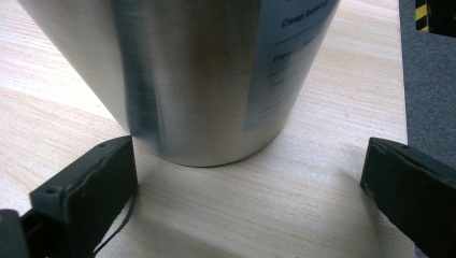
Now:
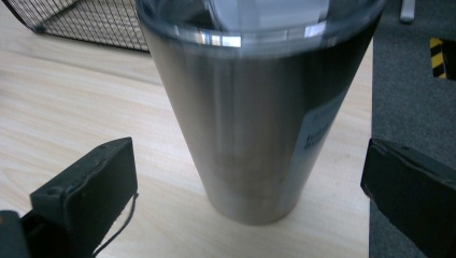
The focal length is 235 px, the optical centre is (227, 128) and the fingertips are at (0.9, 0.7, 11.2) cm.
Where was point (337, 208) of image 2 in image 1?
[352, 134]
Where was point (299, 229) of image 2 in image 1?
[284, 171]
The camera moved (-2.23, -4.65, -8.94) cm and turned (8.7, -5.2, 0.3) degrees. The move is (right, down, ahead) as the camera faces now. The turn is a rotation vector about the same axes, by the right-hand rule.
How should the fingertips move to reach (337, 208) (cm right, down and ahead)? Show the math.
Same point in image 1: (352, 134)
Lens distortion: small
With the camera's turn undone = (352, 134) rotated by (-8.7, 5.2, -0.3) degrees = (383, 171)
Disparity in x = 383 - 337 = 46 px
Pixels from centre = 383 - 227 = 156 px
Depth = (focal length * move right - pixels from centre * move ahead) / disparity = (235 * (-2.23) - 156 * (-8.94)) / 46 = (-524.05 - (-1394.64)) / 46 = 870.59 / 46 = 18.9 cm
Right of the camera = (x - centre x) * depth / focal length = (337 - 227) * 18.9 / 235 = 8.8 cm
Down from the camera = (y - centre y) * depth / focal length = (208 - 128) * 18.9 / 235 = 6.4 cm
From the fingertips = (right, down, depth) - fingertips = (8.8, 6.4, 18.9) - (0.9, 0.7, 11.2) = (7.9, 5.7, 7.7) cm
Is that point where the fingertips would close? no
